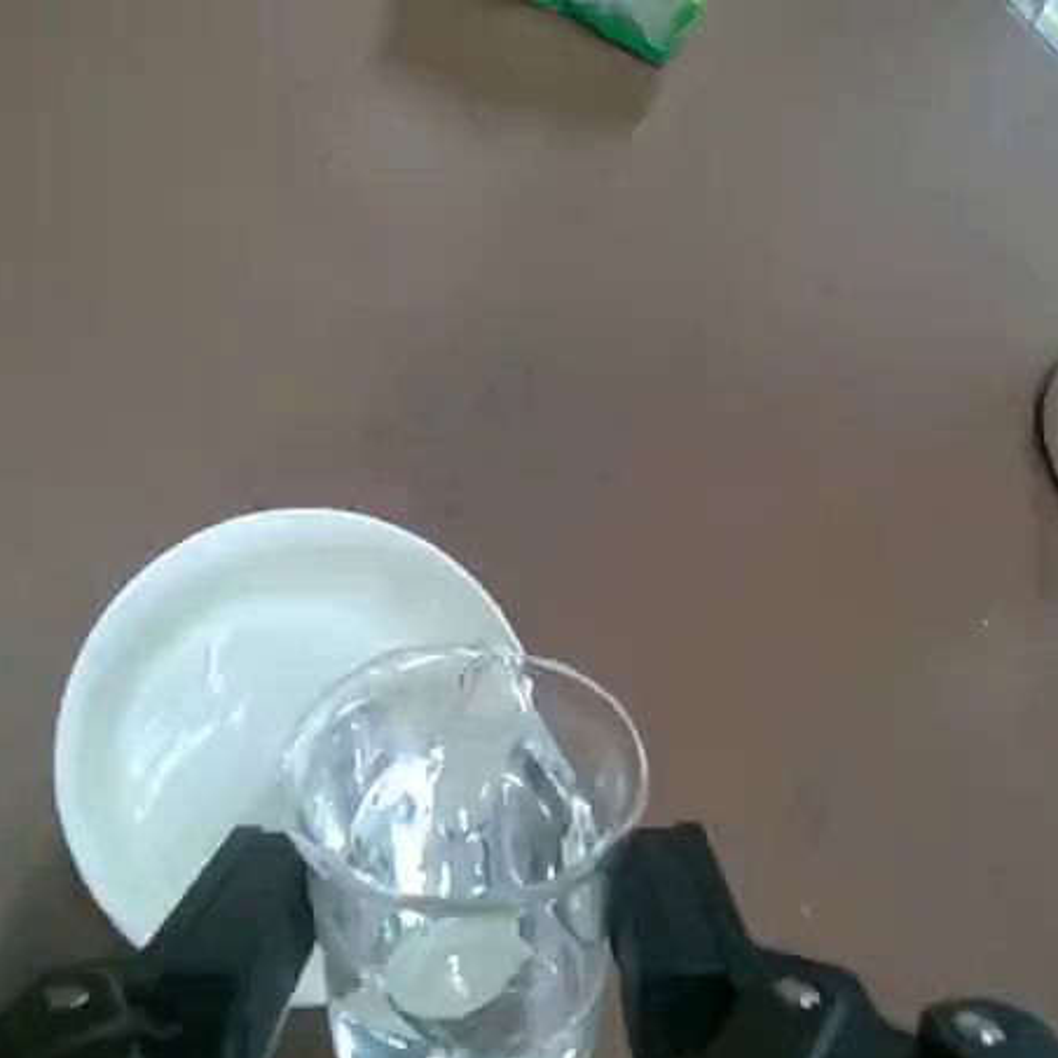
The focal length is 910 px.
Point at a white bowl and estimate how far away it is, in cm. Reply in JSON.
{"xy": [200, 668], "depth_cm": 25.2}
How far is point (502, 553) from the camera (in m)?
0.311
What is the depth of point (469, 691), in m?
0.151
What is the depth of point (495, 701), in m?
0.151
